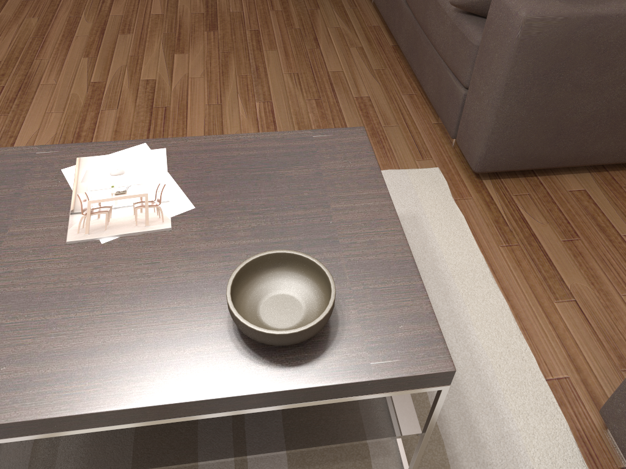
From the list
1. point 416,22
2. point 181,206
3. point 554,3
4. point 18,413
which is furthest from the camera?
point 416,22

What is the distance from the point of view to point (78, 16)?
137 inches

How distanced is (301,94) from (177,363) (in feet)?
6.79

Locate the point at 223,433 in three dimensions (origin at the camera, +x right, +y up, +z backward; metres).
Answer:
(-0.21, -0.46, -1.25)

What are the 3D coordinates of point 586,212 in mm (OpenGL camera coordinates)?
(1137, 93, -2253)

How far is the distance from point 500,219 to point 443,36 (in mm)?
900

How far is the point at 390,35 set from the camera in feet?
11.2

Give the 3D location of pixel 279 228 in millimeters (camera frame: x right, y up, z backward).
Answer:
(-83, 16, -1327)

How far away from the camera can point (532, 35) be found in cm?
189

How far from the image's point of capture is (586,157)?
7.66ft

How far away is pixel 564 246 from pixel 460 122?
695 mm

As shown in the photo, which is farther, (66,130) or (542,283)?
(66,130)

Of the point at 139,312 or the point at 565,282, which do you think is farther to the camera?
the point at 565,282

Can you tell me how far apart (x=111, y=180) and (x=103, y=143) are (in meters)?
0.19

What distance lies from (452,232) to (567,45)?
0.78m

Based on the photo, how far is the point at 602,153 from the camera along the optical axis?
2.33 meters

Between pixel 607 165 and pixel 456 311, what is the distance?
1.22 meters

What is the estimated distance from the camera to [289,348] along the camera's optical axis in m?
1.08

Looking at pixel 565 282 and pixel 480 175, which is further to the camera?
pixel 480 175

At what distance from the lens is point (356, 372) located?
105 cm

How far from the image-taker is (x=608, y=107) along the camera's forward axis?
2159 mm

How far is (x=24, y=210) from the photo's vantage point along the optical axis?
134 cm

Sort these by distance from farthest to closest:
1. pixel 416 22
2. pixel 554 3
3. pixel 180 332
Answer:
pixel 416 22 > pixel 554 3 > pixel 180 332
